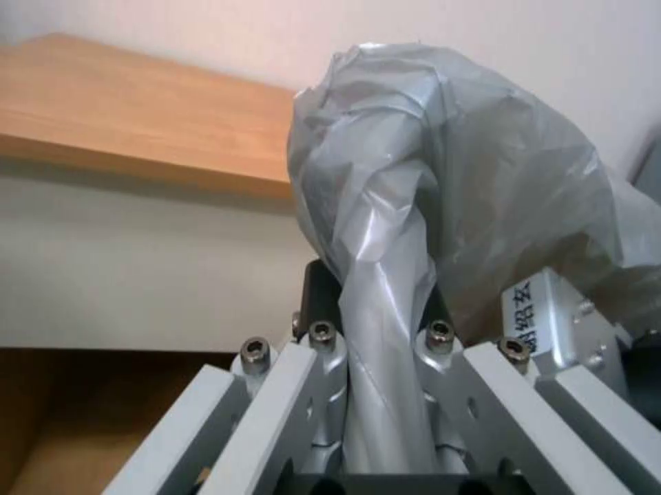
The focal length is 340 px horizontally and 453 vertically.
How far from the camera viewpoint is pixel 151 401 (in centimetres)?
55.2

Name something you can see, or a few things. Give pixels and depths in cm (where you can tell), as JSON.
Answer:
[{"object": "table", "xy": [138, 130], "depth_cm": 26.6}, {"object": "grey bag", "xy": [441, 179]}]

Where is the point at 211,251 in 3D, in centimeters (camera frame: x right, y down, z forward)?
(-10.2, 0.2, 28.7)

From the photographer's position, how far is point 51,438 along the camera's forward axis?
476mm

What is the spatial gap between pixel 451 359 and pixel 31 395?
0.58 metres

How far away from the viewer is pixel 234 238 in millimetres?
284

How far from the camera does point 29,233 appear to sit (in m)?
0.26

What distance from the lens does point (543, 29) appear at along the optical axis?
0.61 m

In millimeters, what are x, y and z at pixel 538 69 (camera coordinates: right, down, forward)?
(397, -258, 635)

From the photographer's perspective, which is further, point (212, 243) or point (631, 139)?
point (631, 139)

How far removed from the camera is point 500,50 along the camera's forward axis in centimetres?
60.9

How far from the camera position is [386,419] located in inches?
3.65

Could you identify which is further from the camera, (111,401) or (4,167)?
(111,401)

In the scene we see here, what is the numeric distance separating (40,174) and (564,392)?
1.031 feet

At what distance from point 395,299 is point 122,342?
0.31 metres

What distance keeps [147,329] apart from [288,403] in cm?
28.9

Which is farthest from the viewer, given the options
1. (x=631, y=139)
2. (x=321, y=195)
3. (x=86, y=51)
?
(x=631, y=139)

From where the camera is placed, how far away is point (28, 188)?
0.24 meters
